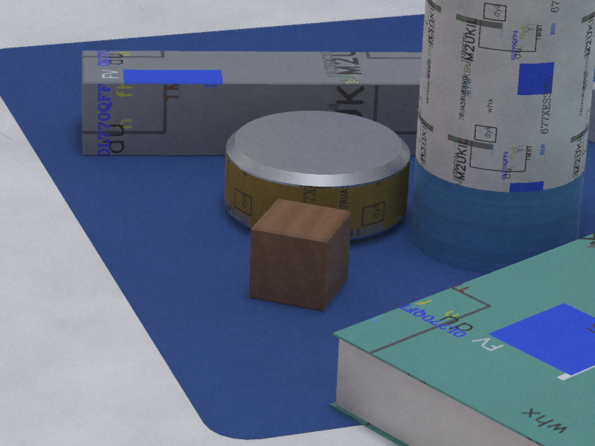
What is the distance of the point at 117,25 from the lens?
4.312 ft

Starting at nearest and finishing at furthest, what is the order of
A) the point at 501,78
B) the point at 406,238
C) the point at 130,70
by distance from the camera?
the point at 501,78 < the point at 406,238 < the point at 130,70

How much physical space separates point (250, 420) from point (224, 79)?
10.64 inches

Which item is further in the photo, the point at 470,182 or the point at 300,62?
the point at 300,62

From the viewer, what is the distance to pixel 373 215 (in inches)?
41.51

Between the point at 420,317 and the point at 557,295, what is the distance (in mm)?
61

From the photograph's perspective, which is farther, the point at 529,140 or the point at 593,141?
the point at 593,141

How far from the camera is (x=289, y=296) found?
1.00 m

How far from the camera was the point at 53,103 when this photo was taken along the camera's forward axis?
1202 mm

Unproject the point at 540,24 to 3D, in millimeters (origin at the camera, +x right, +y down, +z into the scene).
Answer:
(102, -84, 988)

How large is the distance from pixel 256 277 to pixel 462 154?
4.14 inches

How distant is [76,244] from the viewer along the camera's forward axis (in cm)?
104.9

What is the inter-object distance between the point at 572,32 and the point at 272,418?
0.722 feet

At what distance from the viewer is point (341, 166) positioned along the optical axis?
1051 mm

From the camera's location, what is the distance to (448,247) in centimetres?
103.8

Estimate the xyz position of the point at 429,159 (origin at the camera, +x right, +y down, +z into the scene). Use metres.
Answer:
(0.058, -0.028, 1.034)

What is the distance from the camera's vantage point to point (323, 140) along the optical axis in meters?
1.08
